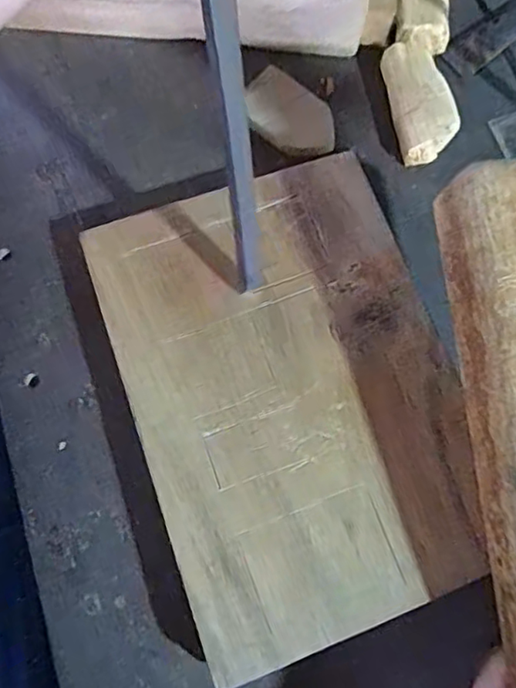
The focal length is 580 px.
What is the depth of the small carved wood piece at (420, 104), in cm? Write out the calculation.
Opposite edges: (400, 41), (428, 165)
Real size ≈ 6.9 cm
Size in pixels = √((428 - 400)² + (165 - 41)²) = 127 px
Distance from the camera = focal length · real size / size in pixels = 580 · 6.9 / 127 = 31.5 cm
